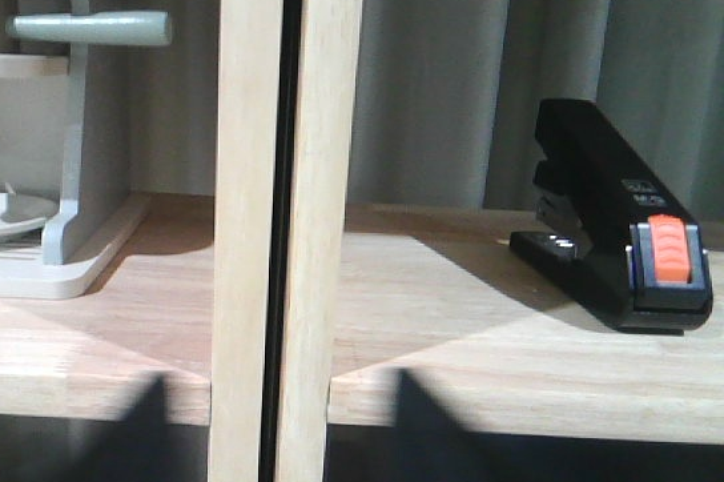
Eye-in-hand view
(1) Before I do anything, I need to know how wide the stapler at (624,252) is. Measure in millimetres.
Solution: 76 mm.
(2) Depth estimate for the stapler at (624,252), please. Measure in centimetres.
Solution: 30.7 cm.
